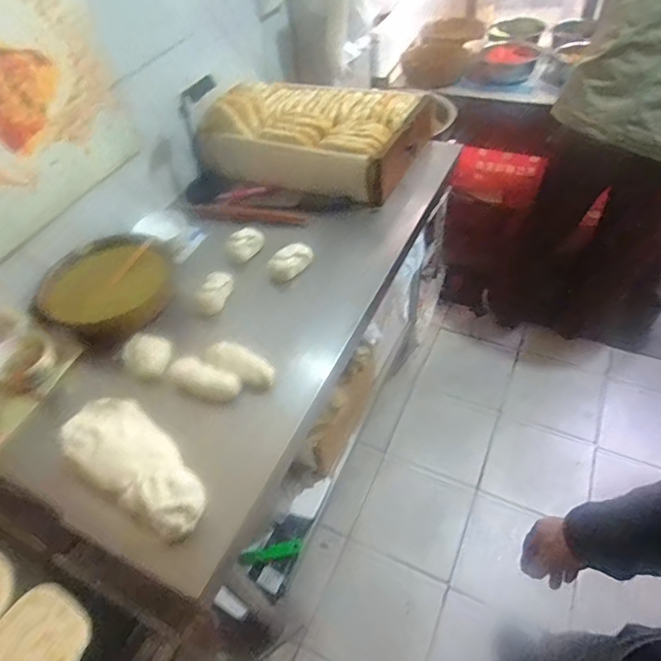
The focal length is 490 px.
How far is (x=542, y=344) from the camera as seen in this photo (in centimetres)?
200.7

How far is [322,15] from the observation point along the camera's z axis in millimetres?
1502

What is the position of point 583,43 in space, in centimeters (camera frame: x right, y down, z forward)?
(97.0, -110.2, 194.0)

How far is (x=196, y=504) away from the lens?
664 millimetres

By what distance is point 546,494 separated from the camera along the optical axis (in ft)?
5.092

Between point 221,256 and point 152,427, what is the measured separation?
47.2 cm

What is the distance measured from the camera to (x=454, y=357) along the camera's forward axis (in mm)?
2003

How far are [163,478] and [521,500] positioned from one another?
1.261 meters

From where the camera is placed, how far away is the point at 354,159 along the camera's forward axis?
3.590 feet

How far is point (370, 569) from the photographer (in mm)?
1415

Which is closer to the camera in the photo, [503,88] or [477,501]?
[477,501]

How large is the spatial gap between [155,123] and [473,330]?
56.50 inches

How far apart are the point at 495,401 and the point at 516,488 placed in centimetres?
35.3

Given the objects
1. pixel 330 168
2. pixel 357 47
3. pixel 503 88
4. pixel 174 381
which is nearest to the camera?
pixel 174 381

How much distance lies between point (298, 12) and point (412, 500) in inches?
60.85

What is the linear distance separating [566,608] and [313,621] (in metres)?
0.692

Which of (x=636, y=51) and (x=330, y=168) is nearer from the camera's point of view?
(x=330, y=168)

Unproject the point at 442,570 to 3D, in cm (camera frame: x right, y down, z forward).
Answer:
(33.1, 71.0, 142.8)

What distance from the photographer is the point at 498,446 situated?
66.47 inches

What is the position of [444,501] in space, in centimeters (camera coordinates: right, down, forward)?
(36.3, 54.9, 155.7)

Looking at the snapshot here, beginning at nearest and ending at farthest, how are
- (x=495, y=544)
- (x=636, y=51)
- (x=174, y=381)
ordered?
(x=174, y=381) < (x=636, y=51) < (x=495, y=544)

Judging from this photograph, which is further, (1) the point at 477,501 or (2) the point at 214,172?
(1) the point at 477,501

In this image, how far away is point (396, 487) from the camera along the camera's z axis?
1579 mm
